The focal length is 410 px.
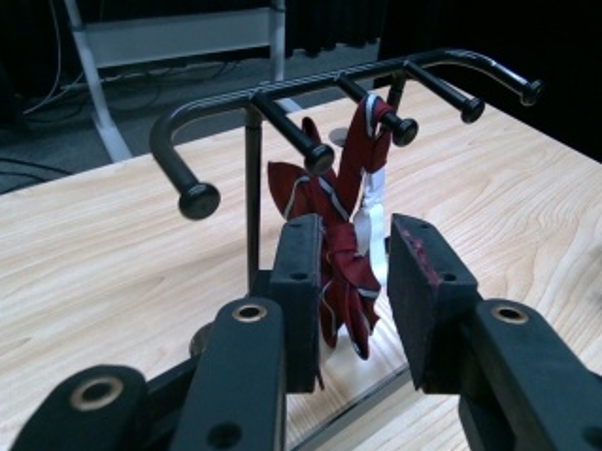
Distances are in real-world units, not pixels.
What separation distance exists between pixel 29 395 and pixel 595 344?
16.13 inches

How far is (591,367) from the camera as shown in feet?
0.979

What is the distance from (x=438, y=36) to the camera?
1.281 meters

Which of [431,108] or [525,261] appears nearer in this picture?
[525,261]

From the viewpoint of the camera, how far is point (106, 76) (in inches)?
74.37

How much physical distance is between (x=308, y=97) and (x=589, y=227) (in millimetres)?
1674

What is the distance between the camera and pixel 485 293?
0.342 m

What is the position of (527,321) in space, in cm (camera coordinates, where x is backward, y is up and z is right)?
(-6.5, -1.6, 3.7)

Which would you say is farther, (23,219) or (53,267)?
(23,219)

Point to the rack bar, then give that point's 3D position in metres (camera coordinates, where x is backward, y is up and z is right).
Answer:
(293,89), at (-0.185, 0.061, -0.003)

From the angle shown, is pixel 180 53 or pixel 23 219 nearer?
pixel 23 219

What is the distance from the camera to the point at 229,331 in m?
0.065

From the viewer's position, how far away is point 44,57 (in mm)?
1664

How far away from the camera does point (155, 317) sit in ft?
1.024

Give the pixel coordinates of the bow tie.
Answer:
(340, 216)

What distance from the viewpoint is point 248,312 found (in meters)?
0.071

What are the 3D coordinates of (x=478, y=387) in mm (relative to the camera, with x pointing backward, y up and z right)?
(-69, -28, 31)

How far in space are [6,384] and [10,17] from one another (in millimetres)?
1773

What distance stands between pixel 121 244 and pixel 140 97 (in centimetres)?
166.8
